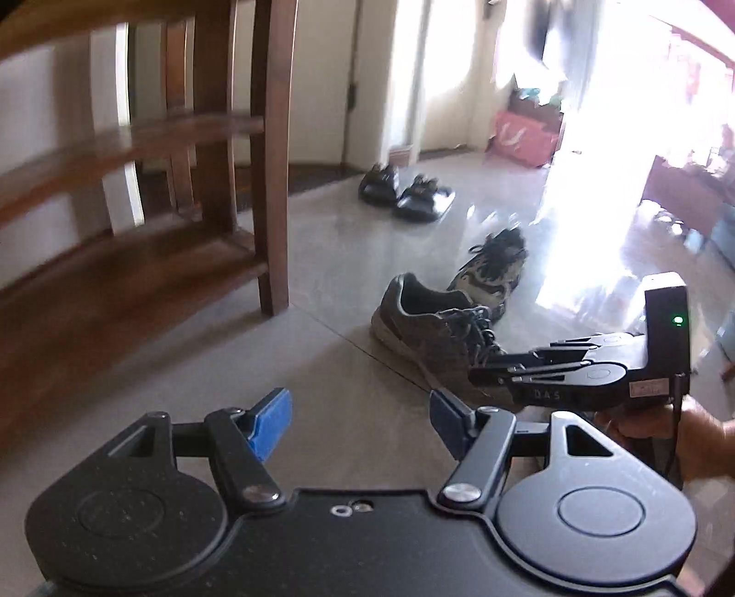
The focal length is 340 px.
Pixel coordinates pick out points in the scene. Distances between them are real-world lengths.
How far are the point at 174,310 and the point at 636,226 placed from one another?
180.0 cm

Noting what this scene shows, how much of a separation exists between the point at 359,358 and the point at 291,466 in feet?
0.550

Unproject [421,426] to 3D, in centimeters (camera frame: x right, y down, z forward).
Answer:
(5.9, 12.4, 36.3)

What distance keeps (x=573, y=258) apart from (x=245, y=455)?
0.930m

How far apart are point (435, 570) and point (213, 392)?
0.372 m

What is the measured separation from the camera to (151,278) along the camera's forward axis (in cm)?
35.0

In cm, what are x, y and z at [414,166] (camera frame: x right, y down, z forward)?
(17.5, -55.5, 120.1)

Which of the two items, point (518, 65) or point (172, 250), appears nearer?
point (172, 250)

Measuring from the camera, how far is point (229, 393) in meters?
0.364

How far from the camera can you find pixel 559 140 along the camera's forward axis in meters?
1.633

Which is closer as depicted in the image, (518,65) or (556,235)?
(556,235)

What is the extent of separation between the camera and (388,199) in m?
0.819

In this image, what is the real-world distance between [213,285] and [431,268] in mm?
403

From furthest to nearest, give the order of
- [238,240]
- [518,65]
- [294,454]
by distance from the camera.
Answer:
1. [518,65]
2. [238,240]
3. [294,454]

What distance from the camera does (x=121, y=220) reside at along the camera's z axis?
1.612 feet

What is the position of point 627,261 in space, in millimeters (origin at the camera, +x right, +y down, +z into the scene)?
(827, -168, 855)

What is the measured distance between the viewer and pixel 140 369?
362 mm

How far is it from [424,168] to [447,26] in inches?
28.88

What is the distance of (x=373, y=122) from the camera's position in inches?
38.36

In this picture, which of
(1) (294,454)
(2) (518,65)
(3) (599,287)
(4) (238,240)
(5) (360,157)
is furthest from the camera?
(2) (518,65)

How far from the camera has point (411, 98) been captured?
102.7cm

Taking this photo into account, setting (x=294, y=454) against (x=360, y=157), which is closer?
(x=294, y=454)

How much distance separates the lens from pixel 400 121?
3.441 ft
